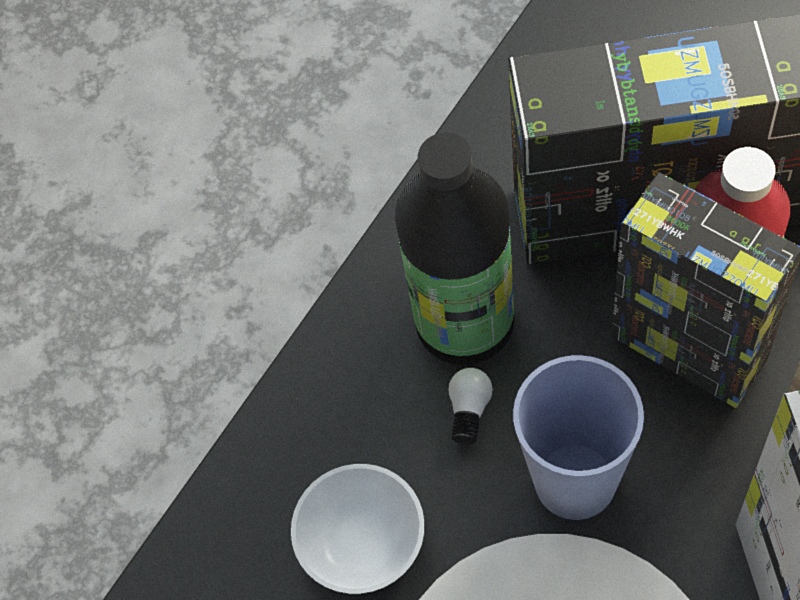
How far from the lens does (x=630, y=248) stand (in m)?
0.859

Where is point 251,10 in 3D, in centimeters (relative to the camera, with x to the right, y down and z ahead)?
(-22.4, -43.6, 219.4)

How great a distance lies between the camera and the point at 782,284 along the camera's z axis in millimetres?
824

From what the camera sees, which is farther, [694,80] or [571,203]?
[571,203]

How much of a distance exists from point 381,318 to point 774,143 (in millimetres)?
286

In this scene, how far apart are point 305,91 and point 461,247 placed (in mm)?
1316

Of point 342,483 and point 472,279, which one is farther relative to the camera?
point 342,483

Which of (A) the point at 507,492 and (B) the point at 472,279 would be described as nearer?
(B) the point at 472,279

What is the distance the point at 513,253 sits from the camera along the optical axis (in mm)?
1015

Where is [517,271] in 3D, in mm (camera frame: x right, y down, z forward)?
(81, -20, 1009)

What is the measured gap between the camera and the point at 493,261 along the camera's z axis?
34.18 inches

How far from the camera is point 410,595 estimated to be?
36.00 inches

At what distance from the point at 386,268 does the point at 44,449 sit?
1.020 m

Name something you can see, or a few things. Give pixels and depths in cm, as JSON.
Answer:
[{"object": "cup", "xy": [577, 432], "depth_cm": 92.9}, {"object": "bulb", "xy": [468, 403], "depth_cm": 94.2}]

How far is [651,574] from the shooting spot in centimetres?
88.3

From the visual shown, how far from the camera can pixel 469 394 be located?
0.943m

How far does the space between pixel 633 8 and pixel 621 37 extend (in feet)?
0.092

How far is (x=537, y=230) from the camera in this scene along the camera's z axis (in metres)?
0.968
